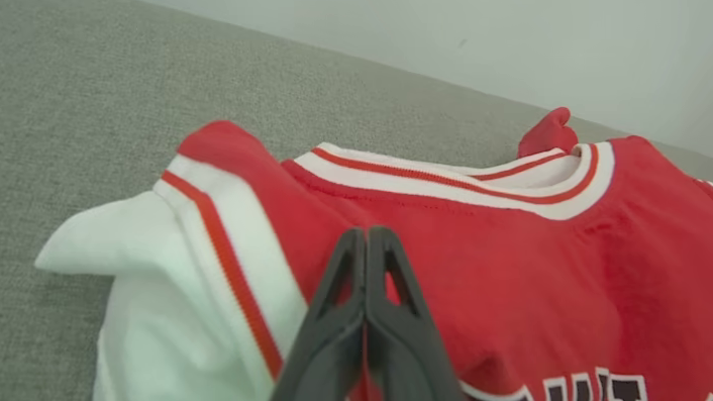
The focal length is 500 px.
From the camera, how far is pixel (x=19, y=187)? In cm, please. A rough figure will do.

18 cm.

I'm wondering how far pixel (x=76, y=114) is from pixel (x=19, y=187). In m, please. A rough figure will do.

0.05 m.

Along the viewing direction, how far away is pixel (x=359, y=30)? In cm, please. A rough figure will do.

54 cm.

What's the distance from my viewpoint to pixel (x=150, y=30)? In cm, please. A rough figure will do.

30 cm.

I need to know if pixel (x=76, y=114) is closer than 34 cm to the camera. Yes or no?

Yes.

